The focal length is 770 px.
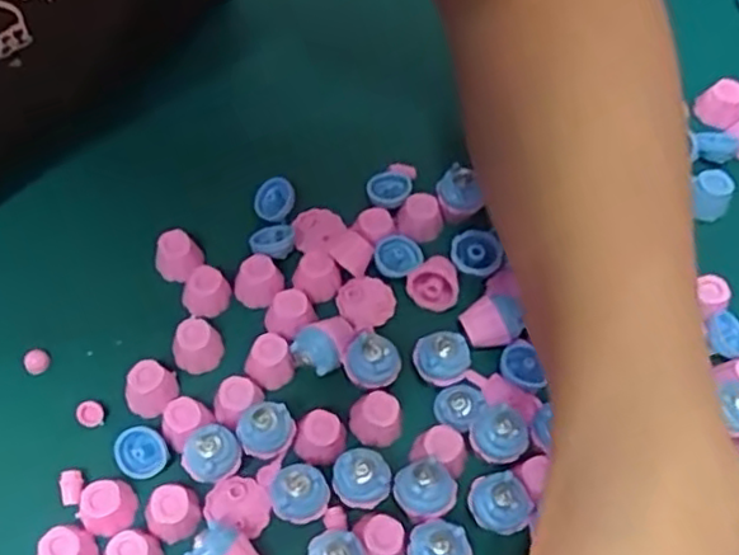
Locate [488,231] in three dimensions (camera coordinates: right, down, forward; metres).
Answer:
(0.046, -0.017, 0.328)

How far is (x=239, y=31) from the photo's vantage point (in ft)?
1.322

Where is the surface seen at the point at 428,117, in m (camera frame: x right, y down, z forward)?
(0.024, -0.072, 0.366)

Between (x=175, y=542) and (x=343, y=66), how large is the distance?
0.239m

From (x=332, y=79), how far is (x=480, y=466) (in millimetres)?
203

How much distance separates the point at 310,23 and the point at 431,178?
110 mm

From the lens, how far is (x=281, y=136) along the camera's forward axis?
375 millimetres

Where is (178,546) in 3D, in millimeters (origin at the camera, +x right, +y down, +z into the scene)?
(-69, 96, 261)

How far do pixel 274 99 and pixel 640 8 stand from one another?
0.596 feet

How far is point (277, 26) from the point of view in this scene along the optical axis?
40.0cm

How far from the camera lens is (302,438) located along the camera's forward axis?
27.6 cm

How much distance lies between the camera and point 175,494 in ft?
0.846

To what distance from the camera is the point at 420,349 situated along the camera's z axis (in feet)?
0.959

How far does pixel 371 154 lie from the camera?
1.192 ft

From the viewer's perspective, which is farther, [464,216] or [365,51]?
[365,51]

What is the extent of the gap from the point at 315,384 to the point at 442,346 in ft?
0.167

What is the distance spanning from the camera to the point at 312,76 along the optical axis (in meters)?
0.387

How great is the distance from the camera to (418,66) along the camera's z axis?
37.7 cm

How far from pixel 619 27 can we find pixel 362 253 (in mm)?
119
